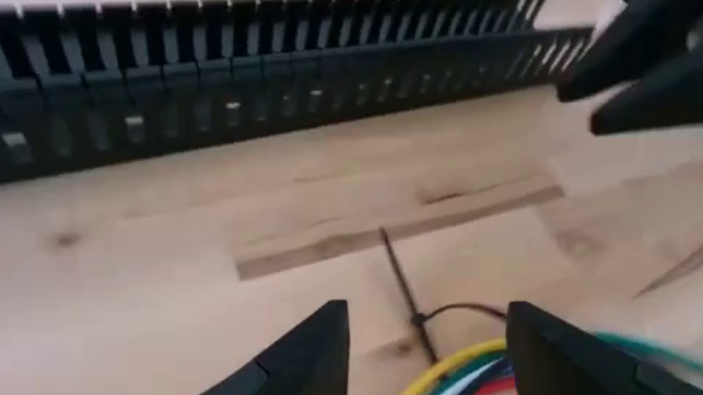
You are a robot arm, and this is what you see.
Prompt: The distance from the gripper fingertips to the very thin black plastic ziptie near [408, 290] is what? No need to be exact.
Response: 11 centimetres

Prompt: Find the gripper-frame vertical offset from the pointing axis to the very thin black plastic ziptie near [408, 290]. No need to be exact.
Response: down: 4 centimetres

